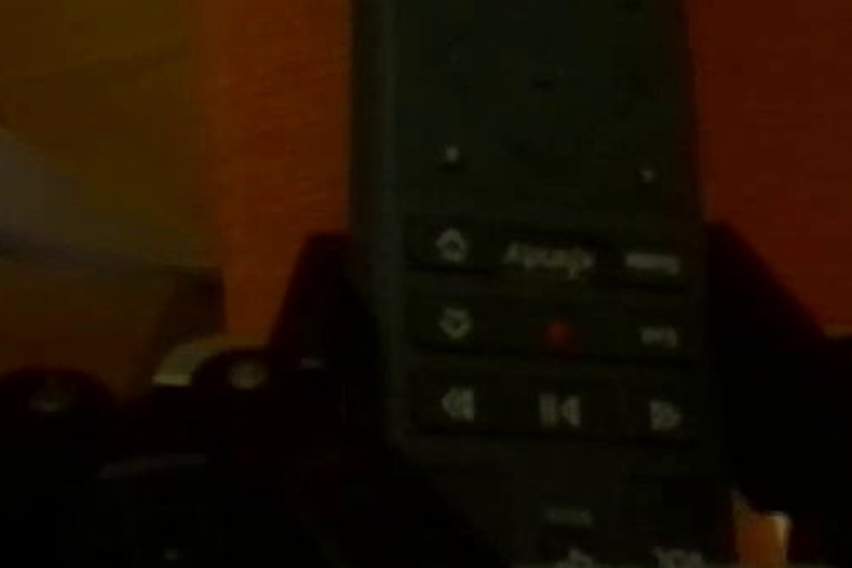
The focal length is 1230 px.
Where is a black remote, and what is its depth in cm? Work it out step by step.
Location: (528, 215)
Opposite edges: (354, 70), (684, 37)
Size in pixels = sqrt((684 - 354)**2 + (70 - 37)**2) = 332 px
Actual size ~ 4.4 cm
Depth = focal length * actual size / size in pixels = 1230 * 4.4 / 332 = 16.3 cm
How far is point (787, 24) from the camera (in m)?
0.389
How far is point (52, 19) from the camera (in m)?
1.059
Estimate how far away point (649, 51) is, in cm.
16.1
